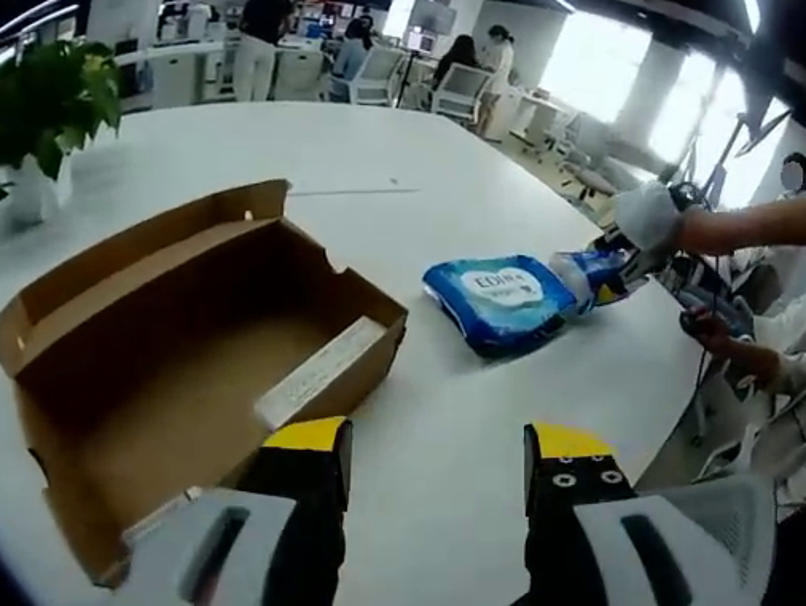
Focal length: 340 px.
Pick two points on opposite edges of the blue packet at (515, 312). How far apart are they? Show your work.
Actual size ≈ 12.9 cm
Edges: (476, 260), (539, 343)
Size in pixels = √((539 - 476)² + (343 - 260)²) = 104 px
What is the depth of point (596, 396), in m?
0.341
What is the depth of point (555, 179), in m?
3.333
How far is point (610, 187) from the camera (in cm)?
250.8
